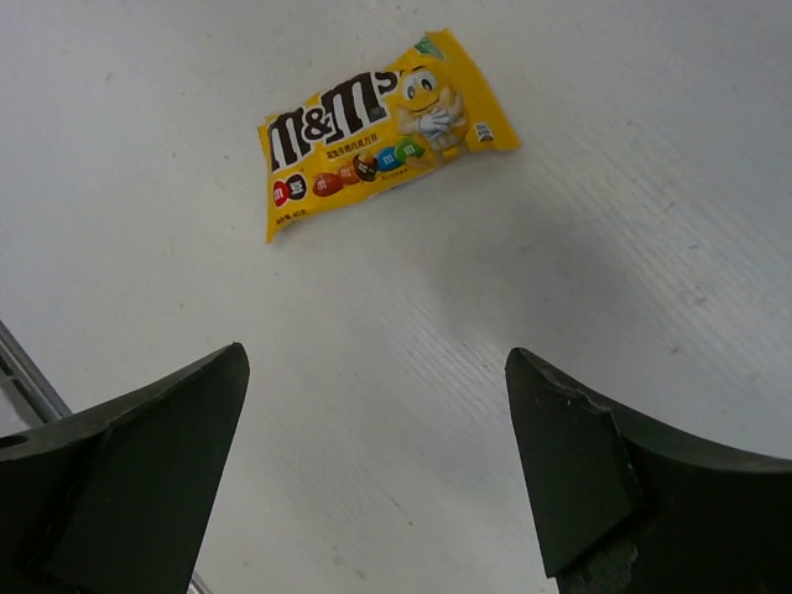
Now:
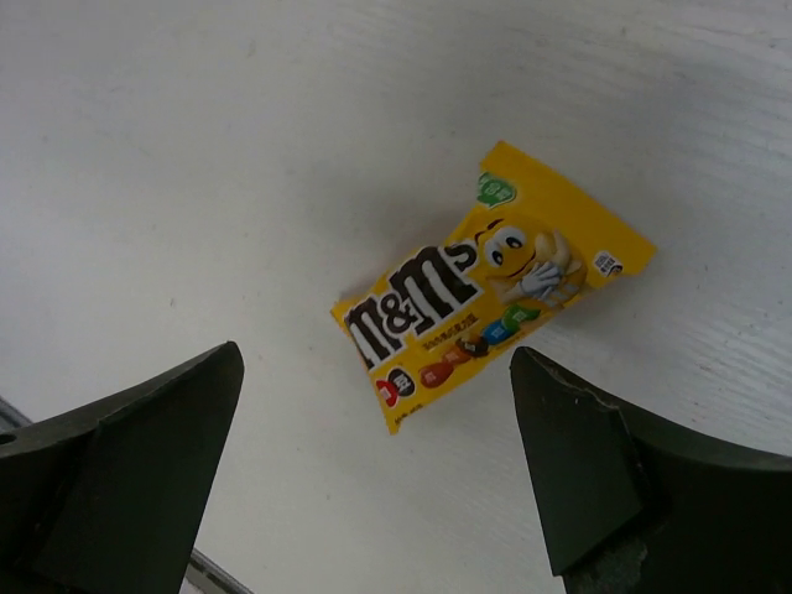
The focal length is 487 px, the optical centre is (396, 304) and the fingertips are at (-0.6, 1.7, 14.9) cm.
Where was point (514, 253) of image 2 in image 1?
[424, 93]
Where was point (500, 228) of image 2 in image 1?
[421, 71]
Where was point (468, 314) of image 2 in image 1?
[372, 133]
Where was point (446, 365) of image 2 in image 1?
[338, 179]
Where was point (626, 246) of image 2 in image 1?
[500, 129]
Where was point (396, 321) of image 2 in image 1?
[313, 130]
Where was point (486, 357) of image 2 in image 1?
[372, 182]
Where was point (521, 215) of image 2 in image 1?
[439, 69]
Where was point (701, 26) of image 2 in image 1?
out of view
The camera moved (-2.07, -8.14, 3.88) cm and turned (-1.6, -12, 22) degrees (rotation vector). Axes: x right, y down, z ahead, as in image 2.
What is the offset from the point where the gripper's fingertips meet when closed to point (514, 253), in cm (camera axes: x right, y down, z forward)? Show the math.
In image 1: (424, 93)
Lens distortion: small
Corrected for the turn = (424, 93) rotated by (1.6, 12, -22) degrees = (440, 59)
Disparity in y = 59 - 253 = -194 px
Pixels from centre = 59 - 304 = -245 px
Depth = (focal length * move down - pixels from centre * move ahead) / disparity = (487 * (-8.14) - (-245) * 3.88) / (-194) = (-3964.18 - (-950.6)) / (-194) = -3013.58 / (-194) = 15.5 cm
Right of the camera = (x - centre x) * depth / focal length = (514 - 396) * 15.5 / 487 = 3.8 cm
Down from the camera = (y - centre y) * depth / focal length = (253 - 304) * 15.5 / 487 = -1.6 cm
From the fingertips = (right, down, depth) - fingertips = (3.8, -1.6, 15.5) - (-0.6, 1.7, 14.9) = (4.4, -3.3, 0.6) cm
Between the fingers? no
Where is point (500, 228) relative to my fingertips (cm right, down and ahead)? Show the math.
In image 1: (421, 71)
Lens distortion: small
Corrected for the turn = (421, 71) rotated by (1.6, 12, -22) degrees = (428, 39)
Disparity in y = 39 - 228 = -189 px
Pixels from centre = 39 - 304 = -265 px
Depth = (focal length * move down - pixels from centre * move ahead) / disparity = (487 * (-8.14) - (-265) * 3.88) / (-189) = (-3964.18 - (-1028.2)) / (-189) = -2935.98 / (-189) = 15.5 cm
Right of the camera = (x - centre x) * depth / focal length = (500 - 396) * 15.5 / 487 = 3.3 cm
Down from the camera = (y - centre y) * depth / focal length = (228 - 304) * 15.5 / 487 = -2.4 cm
From the fingertips = (right, down, depth) - fingertips = (3.3, -2.4, 15.5) - (-0.6, 1.7, 14.9) = (3.9, -4.1, 0.6) cm
Between the fingers? no
